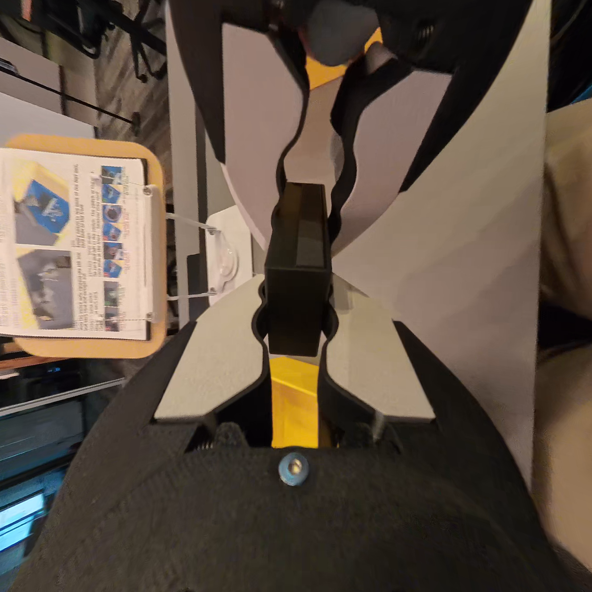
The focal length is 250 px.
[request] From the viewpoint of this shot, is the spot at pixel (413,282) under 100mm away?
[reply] No.
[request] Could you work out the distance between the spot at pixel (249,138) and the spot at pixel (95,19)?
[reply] Approx. 309.8cm.
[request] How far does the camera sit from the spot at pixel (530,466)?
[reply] Approx. 23.6cm.
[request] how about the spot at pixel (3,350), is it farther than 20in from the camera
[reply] Yes.
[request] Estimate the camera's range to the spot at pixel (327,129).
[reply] Approx. 36.3cm.
